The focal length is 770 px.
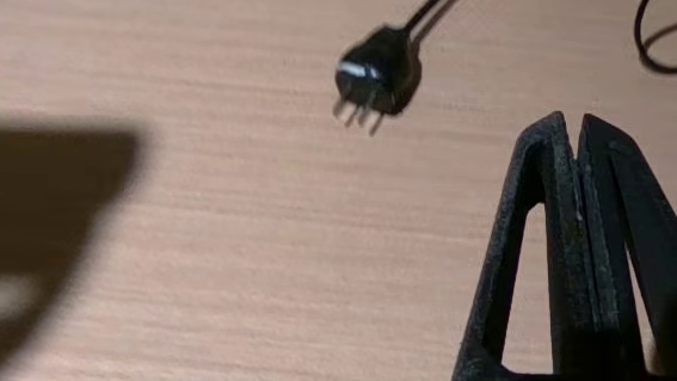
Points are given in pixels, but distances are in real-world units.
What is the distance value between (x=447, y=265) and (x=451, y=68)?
0.104 metres

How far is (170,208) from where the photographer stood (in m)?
0.349

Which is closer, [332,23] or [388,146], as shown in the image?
[388,146]

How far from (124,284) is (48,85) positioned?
119 mm

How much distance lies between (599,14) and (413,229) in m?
0.153

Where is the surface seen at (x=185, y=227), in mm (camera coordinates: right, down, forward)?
(-61, 15, 343)

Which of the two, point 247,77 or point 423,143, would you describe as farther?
point 247,77

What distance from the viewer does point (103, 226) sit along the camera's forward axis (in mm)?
349

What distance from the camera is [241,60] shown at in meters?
0.389

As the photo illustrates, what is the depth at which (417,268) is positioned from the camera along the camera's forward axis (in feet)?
1.033

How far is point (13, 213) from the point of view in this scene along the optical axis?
1.180ft

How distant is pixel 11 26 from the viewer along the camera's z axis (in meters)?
0.421

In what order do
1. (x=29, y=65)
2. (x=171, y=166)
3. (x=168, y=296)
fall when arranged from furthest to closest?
(x=29, y=65) > (x=171, y=166) > (x=168, y=296)

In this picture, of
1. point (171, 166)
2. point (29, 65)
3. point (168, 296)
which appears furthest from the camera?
point (29, 65)

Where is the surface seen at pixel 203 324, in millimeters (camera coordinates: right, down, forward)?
(-50, 51, 317)

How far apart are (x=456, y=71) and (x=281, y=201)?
103 mm

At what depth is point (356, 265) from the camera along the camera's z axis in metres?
0.320

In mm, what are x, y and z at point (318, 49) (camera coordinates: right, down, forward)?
(-9, -69, 386)

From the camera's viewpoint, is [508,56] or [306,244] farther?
[508,56]

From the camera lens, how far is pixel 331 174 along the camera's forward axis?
0.346 m

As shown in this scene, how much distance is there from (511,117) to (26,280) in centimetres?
21.1

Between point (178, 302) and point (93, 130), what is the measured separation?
10.1 cm

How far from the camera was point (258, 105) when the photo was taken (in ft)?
1.222
